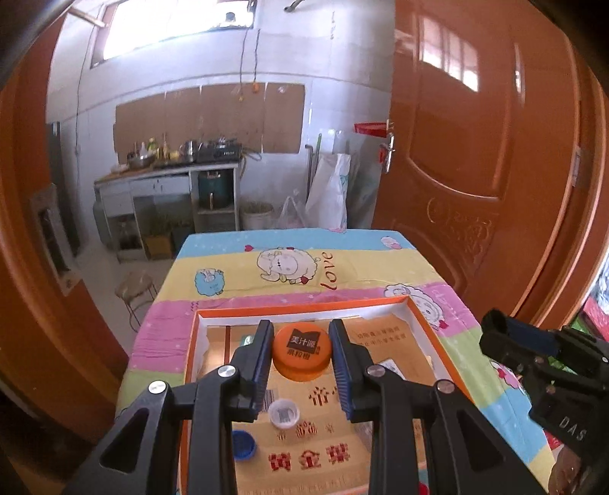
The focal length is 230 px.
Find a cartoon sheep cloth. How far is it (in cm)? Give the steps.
Position in the image: (292, 265)
Edges: (257, 261), (316, 268)
Size in the image = √((316 - 257)² + (268 - 261)²) = 59 px
Real size ≈ 10.9 cm
Depth = focal length × real size / size in the image = 230 × 10.9 / 59 = 42.5 cm
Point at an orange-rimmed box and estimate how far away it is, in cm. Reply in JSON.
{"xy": [210, 351], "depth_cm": 25.5}
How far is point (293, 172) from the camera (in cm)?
197.3
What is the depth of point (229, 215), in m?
1.691
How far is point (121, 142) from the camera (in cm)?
146.0
